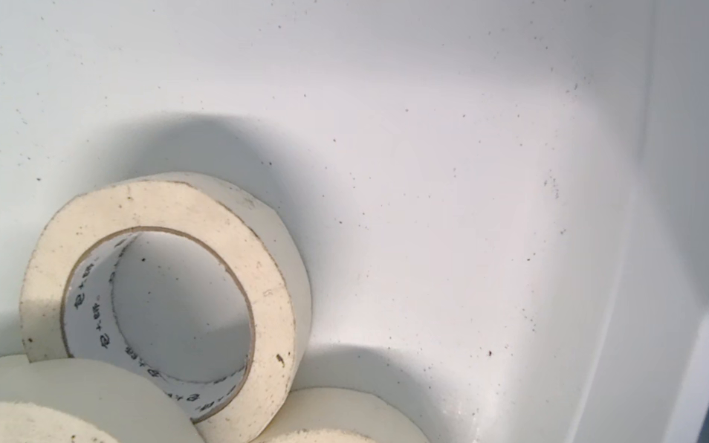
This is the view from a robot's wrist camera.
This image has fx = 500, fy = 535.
lens-to-spot at pixel 433,386 distance:
23.1cm
the spot at pixel 279,232 ↔ the spot at pixel 337,409 distance:
7.7cm
depth reading for the spot at pixel 377,409:
22.2cm
